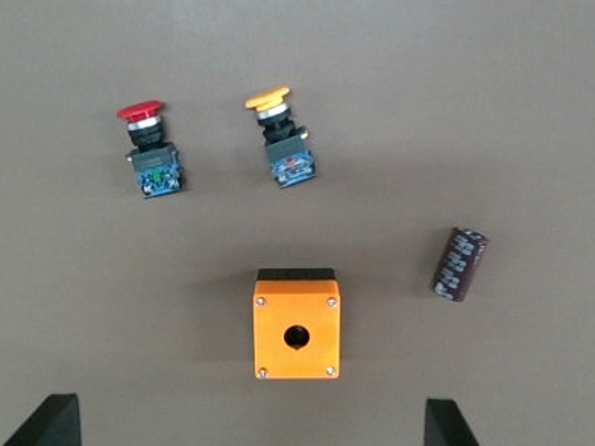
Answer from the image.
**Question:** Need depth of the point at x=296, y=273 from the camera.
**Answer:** 53.2 centimetres

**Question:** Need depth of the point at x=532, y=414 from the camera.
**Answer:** 59.0 centimetres

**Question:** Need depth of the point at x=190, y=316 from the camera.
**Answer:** 55.7 centimetres

